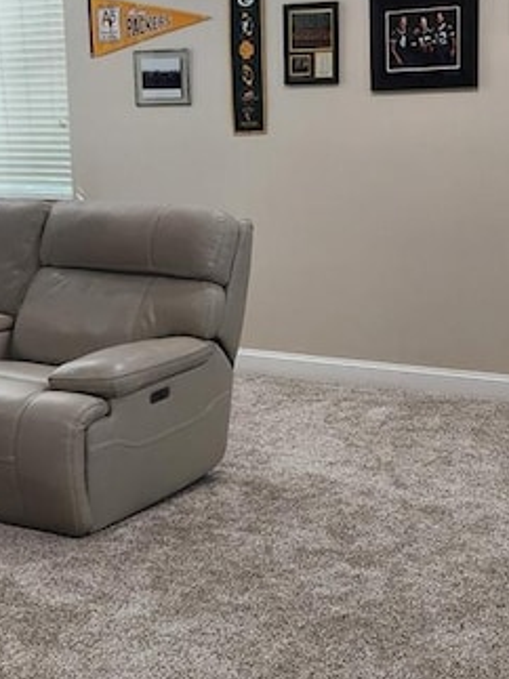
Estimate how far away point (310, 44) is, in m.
5.082
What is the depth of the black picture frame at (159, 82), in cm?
546.5
